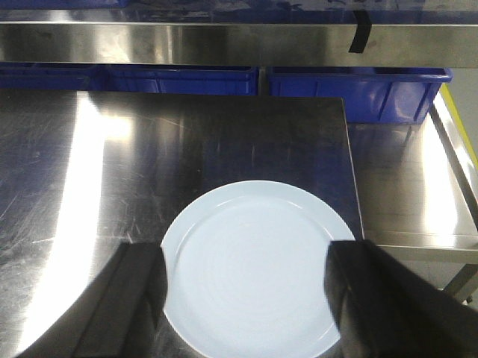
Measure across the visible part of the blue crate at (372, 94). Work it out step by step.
Real size ≈ 45.3 cm
Edge pixels: (270, 93), (434, 96)
Apparent size = √((434 − 270)² + (96 − 93)²) = 164 px
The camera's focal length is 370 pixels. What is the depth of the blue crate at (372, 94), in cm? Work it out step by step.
Distance = focal length × real size ÷ apparent size = 370 × 45.3 ÷ 164 = 102.2 cm
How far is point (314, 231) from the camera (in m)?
0.369
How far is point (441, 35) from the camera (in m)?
0.443
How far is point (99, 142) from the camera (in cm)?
46.9
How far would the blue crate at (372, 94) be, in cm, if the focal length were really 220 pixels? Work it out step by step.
Distance = focal length × real size ÷ apparent size = 220 × 45.3 ÷ 164 = 60.8 cm
